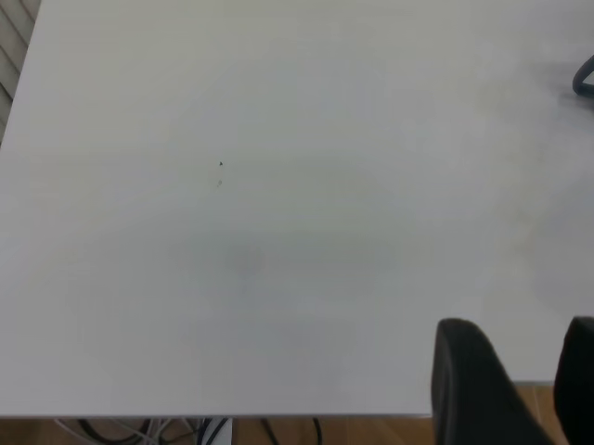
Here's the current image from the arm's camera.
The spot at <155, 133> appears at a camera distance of 56.3 cm.
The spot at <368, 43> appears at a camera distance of 61.5 cm.
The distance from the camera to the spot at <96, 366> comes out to 46.0 cm.
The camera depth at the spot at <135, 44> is 61.6 cm.
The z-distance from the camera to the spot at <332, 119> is 57.0 cm.
